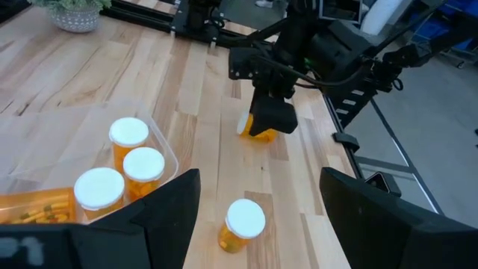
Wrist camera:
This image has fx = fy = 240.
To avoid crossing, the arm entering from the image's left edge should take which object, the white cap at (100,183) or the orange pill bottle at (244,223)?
the white cap
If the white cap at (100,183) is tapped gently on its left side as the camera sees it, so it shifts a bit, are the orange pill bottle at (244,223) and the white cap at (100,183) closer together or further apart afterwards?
closer together
